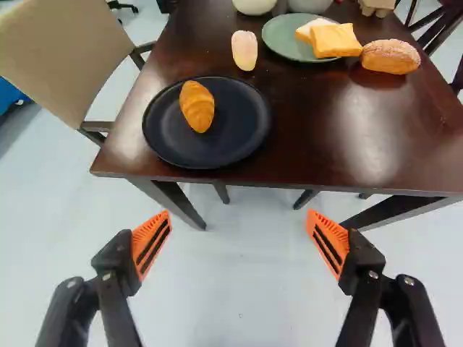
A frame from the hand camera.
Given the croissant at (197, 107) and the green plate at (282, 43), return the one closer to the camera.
The croissant.
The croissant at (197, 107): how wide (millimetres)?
65 millimetres.
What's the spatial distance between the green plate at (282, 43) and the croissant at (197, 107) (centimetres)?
34.7 centimetres.
